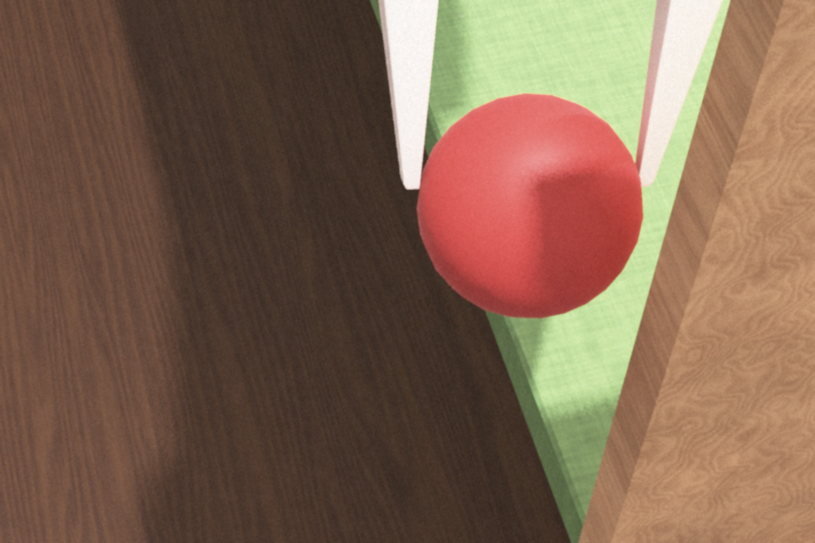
Tell me the distance from the viewpoint to pixel 33,426. Measure in centimeters. 168.4
Give me the depth of pixel 7,417. Measure in centimeters. 168.9
Work out how far pixel 514,224 is from the camera's viewpoint. Measure in centimeters. 48.8
If I'm looking through this camera, how far away is pixel 583,285? Measure in centimeters. 50.2
Tell me how far into the scene pixel 126,270 sits, measured from the camera. Measure in centimeters. 179.5
Under 80 centimetres from the camera, pixel 539,121? Yes or no? Yes.
Let me know the depth of pixel 439,129. Measure in centimeters. 76.6
